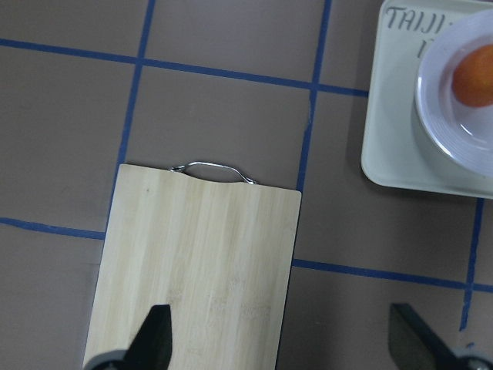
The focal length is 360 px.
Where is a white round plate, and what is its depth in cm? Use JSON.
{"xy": [459, 129], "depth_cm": 47.8}
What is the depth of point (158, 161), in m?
0.481
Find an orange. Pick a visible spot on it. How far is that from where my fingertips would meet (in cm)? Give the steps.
Where the fingertips would meet: at (276, 314), depth ≈ 16.0 cm
Orange: at (473, 73), depth ≈ 43.8 cm
Ahead = object depth - fingertip depth = 43.8 - 16.0 = 27.8 cm
Right of the fingertips ≈ 26.4 cm
Down from the fingertips ≈ -19.6 cm
Distance = √(ahead² + right² + down²) = √(27.8² + 26.4² + (-19.6)²) = 43.1 cm
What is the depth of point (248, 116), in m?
0.484
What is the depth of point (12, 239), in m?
0.477
